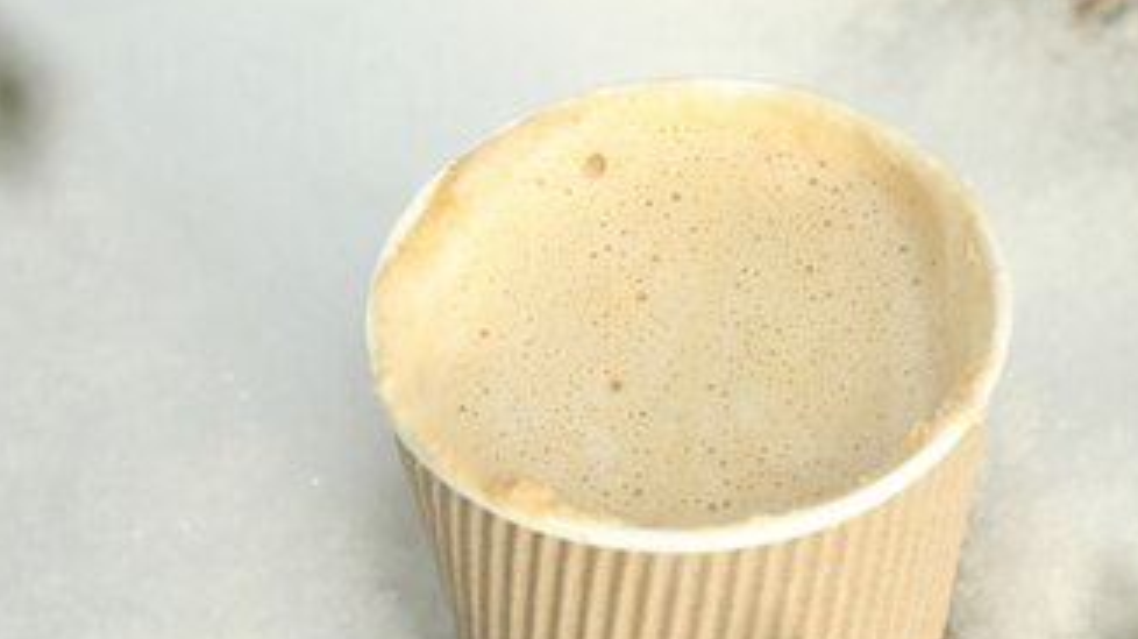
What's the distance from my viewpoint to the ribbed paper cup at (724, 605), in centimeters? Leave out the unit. 49.9
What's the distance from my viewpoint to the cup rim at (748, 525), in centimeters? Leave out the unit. 48.7
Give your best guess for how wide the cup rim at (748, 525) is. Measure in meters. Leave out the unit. 0.079
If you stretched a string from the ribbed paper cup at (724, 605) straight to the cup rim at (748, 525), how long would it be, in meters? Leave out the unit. 0.017
